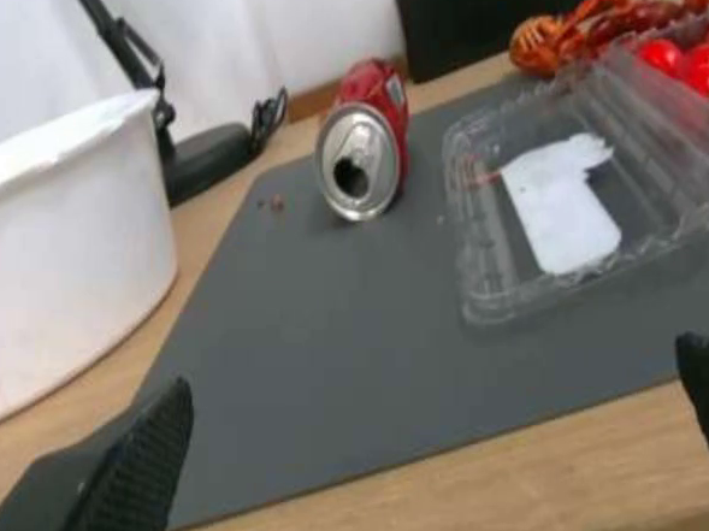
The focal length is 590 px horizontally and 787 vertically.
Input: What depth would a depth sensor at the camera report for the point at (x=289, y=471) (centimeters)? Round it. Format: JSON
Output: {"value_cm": 21}
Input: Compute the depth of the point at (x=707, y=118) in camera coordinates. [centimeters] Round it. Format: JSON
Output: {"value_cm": 24}
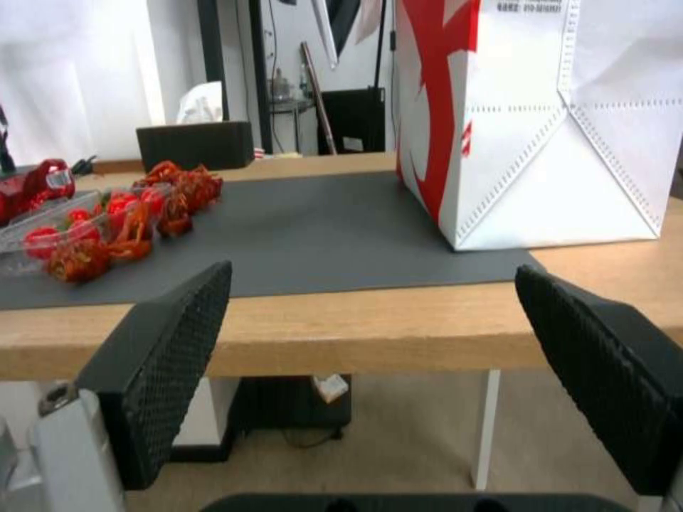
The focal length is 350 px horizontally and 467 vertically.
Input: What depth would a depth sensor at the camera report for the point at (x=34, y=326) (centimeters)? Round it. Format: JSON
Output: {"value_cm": 26}
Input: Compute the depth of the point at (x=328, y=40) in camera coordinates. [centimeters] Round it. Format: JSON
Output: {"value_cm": 129}
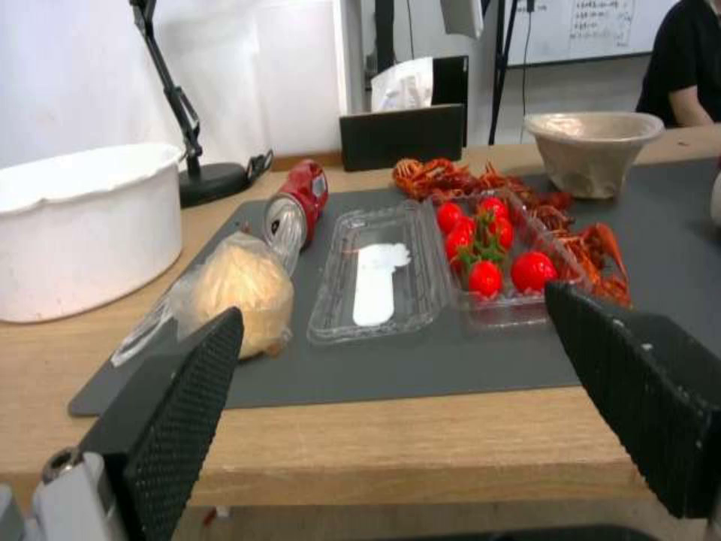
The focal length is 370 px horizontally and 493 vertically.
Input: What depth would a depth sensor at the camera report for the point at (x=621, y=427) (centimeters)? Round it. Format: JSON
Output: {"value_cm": 9}
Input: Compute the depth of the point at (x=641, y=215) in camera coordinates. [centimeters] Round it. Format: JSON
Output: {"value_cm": 42}
